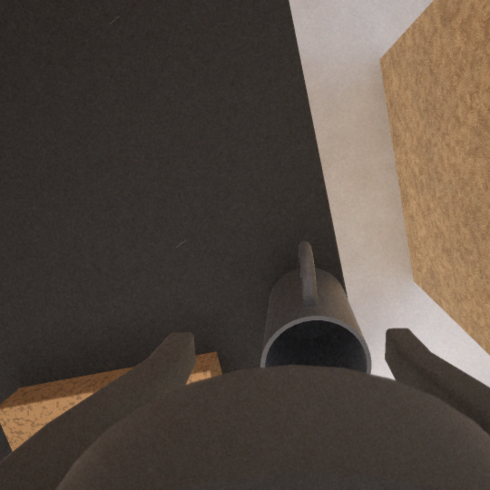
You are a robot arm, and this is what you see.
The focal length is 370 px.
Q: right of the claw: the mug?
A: yes
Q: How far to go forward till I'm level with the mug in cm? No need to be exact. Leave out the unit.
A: 20
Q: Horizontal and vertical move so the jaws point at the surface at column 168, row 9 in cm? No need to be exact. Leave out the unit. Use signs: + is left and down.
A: (9, -19)
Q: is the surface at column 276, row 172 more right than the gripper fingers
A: no
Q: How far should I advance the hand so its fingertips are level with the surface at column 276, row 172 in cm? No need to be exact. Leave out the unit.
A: 20
